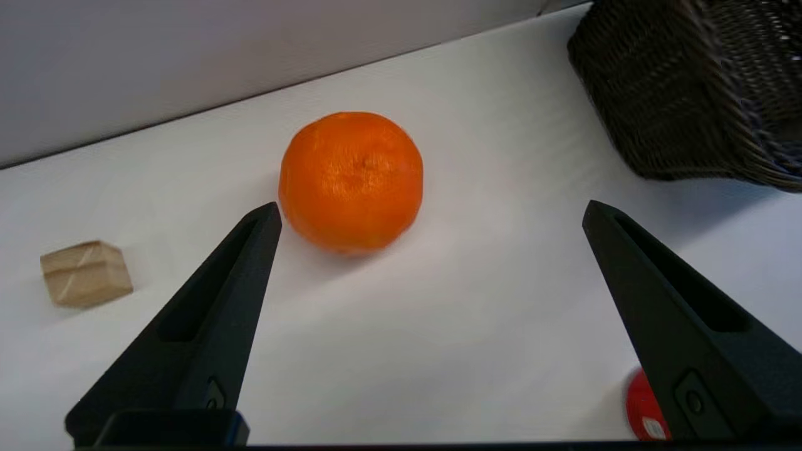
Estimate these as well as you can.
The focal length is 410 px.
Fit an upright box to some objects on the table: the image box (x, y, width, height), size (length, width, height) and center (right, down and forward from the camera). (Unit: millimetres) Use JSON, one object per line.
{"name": "orange fruit", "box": [279, 112, 144, 142], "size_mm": [68, 62, 73], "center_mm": [-28, -14, 219]}
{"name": "small wooden block", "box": [40, 241, 93, 66], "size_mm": [29, 28, 26], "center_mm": [-154, 26, 203]}

